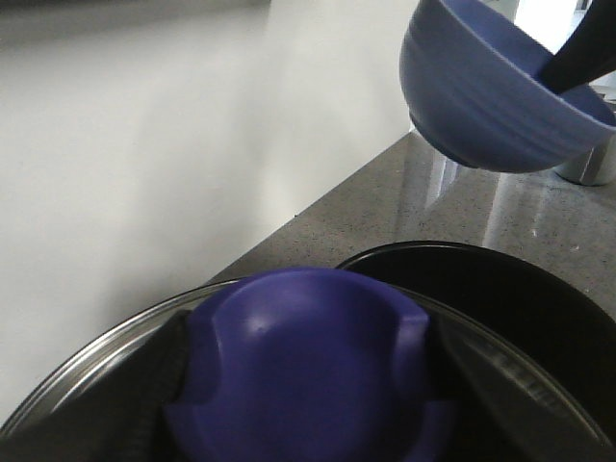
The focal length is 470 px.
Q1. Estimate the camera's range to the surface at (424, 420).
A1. 8.7 cm

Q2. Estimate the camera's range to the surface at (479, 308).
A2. 33.8 cm

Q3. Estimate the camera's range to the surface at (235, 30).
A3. 40.9 cm

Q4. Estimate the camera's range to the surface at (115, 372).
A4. 8.6 cm

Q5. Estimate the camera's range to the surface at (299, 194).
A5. 59.0 cm

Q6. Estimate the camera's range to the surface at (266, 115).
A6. 48.1 cm

